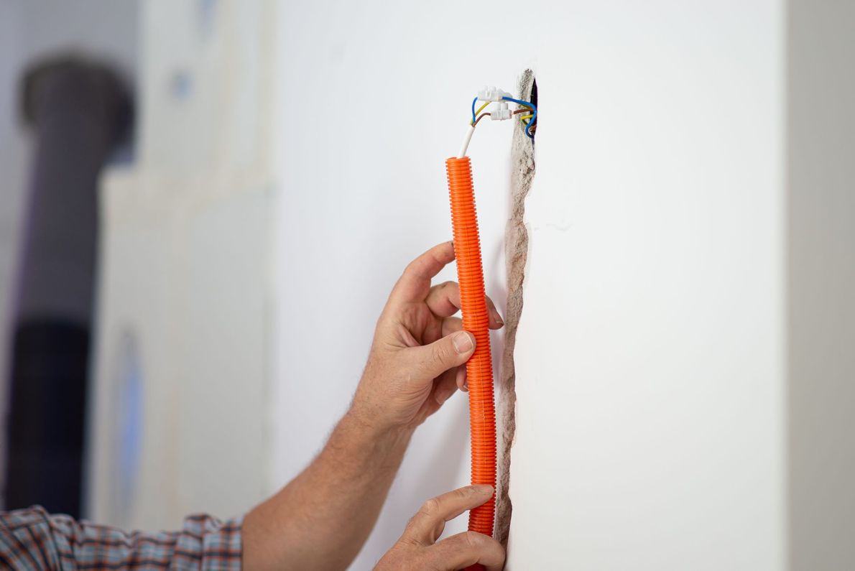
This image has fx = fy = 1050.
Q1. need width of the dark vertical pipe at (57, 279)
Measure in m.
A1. 0.10

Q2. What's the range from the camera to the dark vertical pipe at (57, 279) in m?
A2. 1.44

